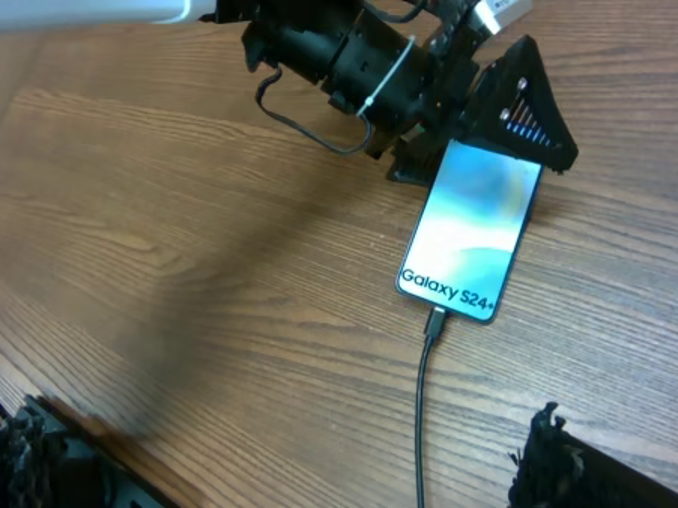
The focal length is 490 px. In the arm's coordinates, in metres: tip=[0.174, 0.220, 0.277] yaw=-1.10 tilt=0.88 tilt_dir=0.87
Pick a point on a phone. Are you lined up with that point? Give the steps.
Phone: at (460, 256)
Spot straight below the gripper: (465, 450)
Gap right in the picture: about 0.014 m
Gap up in the picture: about 0.136 m
Picture right, in the arm's axes = (cos(yaw), sin(yaw)) = (cos(-1.10), sin(-1.10)) = (0.454, -0.891)
Picture up, in the arm's axes = (-sin(yaw), cos(yaw)) = (0.891, 0.454)
Move = gap right * picture right + gap up * picture up = 0.014 * (0.454, -0.891) + 0.136 * (0.891, 0.454) = (0.128, 0.049) m
Goal = tip + move = (0.174, 0.220) + (0.128, 0.049) = (0.302, 0.269) m
Length of the move = sqrt(0.128^2 + 0.049^2) = 0.137 m
Lined up (within 0.02 m)? 0.137 >= 0.02, so no
